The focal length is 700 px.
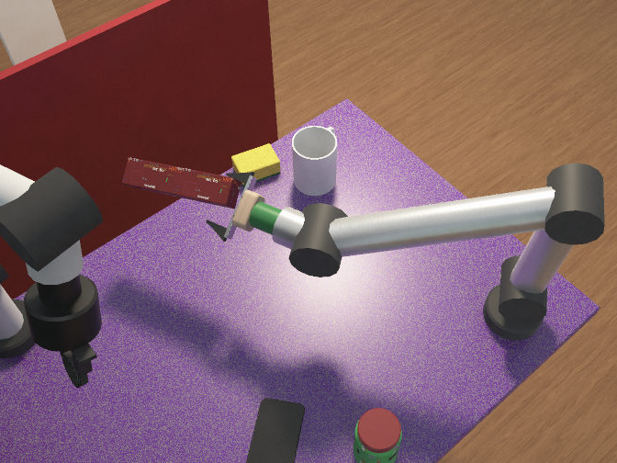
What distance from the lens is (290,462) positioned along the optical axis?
113.0 cm

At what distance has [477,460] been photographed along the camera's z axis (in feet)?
6.564

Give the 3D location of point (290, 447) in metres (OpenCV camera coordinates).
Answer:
(-0.029, 0.351, 1.144)

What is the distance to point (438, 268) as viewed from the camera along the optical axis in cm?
134.6

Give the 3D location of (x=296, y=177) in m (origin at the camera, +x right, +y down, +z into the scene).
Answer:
(-0.025, -0.110, 1.440)

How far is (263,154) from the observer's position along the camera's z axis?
4.810 ft

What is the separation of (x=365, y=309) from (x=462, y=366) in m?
0.202

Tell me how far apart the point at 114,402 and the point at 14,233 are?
1.831 ft

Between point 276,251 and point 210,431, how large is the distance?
0.370 meters

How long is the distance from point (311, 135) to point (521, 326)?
1.826ft

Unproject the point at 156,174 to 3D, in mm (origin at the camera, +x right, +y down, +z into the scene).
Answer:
(-258, -98, 1210)

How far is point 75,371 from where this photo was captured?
2.991 ft

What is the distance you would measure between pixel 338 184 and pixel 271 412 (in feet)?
1.680

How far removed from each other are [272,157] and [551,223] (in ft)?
2.140

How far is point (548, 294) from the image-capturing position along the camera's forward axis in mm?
1309

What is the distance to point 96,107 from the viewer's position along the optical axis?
1562mm

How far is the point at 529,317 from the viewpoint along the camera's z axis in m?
1.194

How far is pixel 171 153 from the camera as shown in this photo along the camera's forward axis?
1818 mm
